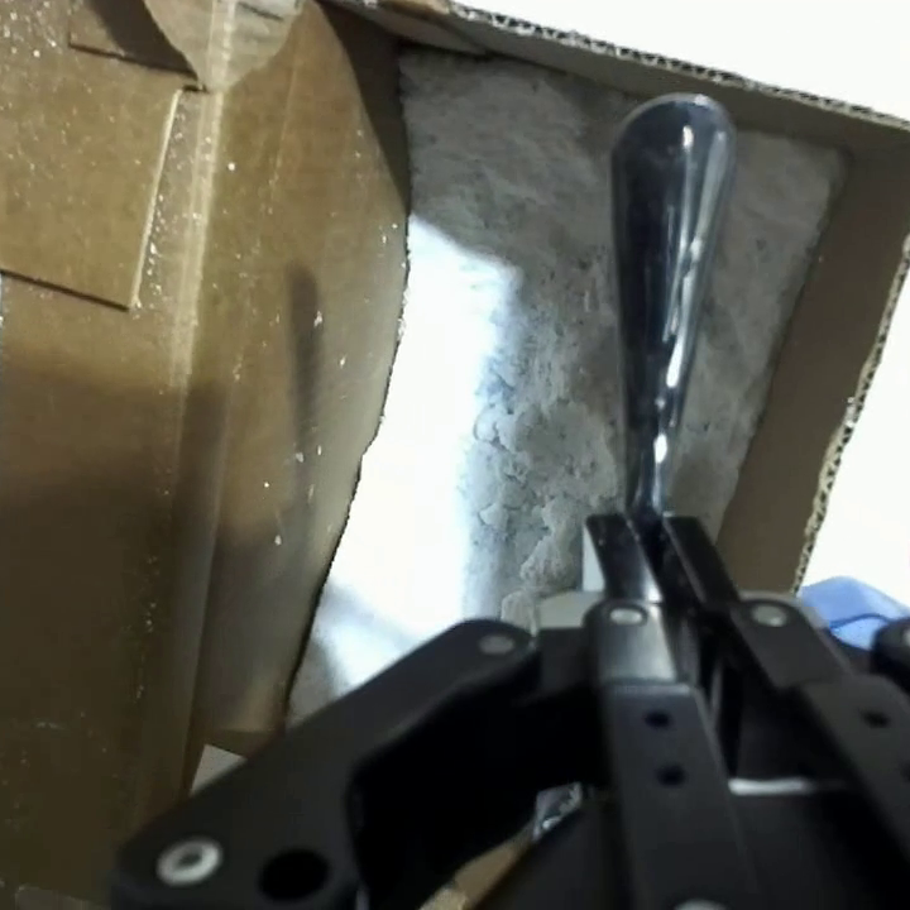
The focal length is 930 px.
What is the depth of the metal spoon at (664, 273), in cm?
15.3
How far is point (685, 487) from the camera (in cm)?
38.2
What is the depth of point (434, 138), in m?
0.33
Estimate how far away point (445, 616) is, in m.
0.43
